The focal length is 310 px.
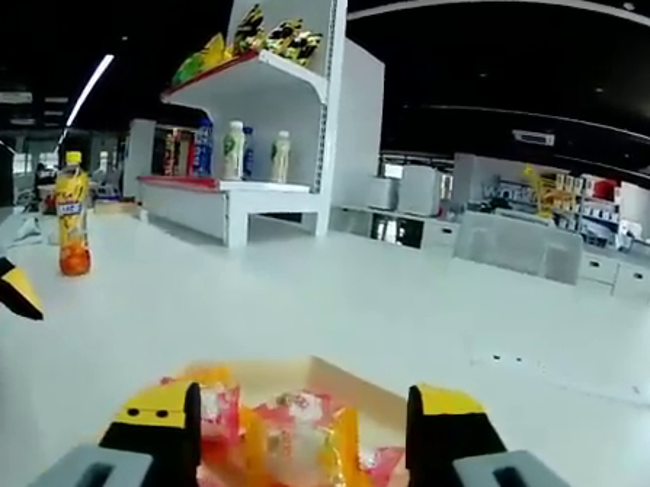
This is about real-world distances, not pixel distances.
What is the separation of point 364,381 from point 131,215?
1.201m

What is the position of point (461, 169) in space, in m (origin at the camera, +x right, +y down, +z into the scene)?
(2.730, -1.454, 5.552)

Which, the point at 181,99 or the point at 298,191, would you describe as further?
the point at 181,99

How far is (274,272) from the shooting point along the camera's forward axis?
1.925 feet

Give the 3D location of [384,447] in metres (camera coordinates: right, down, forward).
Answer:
(0.045, 0.144, 0.180)

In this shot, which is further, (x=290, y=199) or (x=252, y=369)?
(x=290, y=199)

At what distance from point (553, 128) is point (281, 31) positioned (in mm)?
5600

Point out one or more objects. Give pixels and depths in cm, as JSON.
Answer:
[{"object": "white display shelf", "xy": [261, 95], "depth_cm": 97.0}, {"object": "sweets", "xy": [297, 467], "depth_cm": 11.4}, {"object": "orange drink bottle", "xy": [73, 214], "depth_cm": 38.5}]

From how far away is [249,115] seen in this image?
3.421ft

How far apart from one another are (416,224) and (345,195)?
28.75 inches

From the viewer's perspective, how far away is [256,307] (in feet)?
1.370

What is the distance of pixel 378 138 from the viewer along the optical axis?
320.9 centimetres

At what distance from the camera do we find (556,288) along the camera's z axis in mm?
653

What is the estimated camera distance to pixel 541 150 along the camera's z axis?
14.966 ft

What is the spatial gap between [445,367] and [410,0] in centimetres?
287.6

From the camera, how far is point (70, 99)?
3.768m

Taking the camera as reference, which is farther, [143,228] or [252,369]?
[143,228]

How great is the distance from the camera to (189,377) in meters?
0.201
